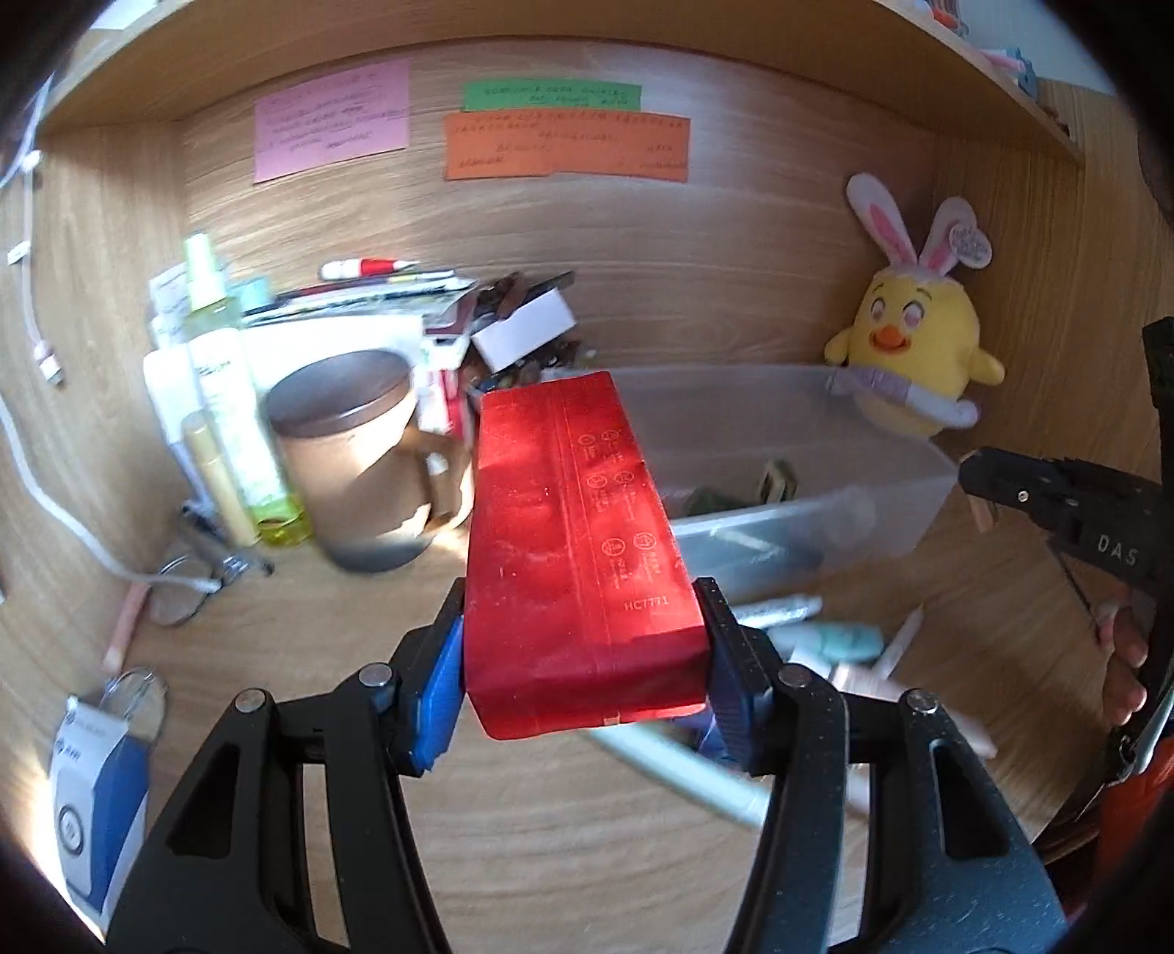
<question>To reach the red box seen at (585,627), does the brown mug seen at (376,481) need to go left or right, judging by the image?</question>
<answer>Right</answer>
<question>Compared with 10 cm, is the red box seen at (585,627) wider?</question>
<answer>No</answer>
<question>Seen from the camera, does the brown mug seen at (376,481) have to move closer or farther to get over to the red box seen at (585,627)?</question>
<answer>Closer</answer>
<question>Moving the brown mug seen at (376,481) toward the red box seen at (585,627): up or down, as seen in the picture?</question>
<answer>Down</answer>
